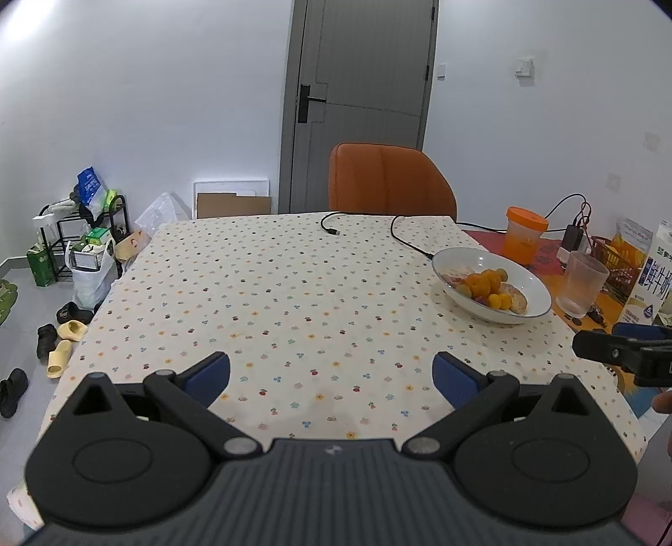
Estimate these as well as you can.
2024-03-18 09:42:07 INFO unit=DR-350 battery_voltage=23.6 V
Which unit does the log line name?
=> DR-350
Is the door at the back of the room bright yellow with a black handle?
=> The door does have a black handle, but it is grey rather than yellow.
distance from the point at 102,357 to the white bowl at 534,285? In centimetres, please.
=> 63.1 cm.
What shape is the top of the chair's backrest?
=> The top of the backrest is a rounded, curved arch.
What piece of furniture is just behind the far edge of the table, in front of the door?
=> A brown chair
